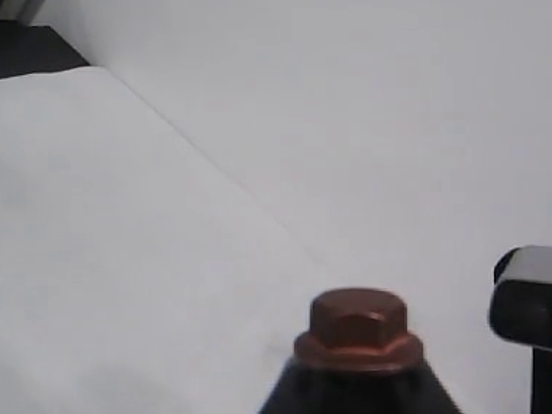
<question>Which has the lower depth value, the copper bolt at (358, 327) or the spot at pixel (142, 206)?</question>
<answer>The copper bolt at (358, 327).</answer>
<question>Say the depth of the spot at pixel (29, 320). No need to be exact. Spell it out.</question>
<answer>Forty-seven centimetres.</answer>
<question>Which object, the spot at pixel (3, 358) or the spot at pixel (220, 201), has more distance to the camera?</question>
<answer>The spot at pixel (220, 201).</answer>
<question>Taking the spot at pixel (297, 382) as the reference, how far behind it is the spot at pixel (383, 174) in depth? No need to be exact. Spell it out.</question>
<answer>Fifty-nine centimetres.</answer>
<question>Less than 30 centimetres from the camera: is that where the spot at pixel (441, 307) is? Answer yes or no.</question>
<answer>No.</answer>
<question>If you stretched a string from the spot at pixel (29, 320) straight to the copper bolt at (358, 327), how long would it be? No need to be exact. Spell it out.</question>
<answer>Forty centimetres.</answer>
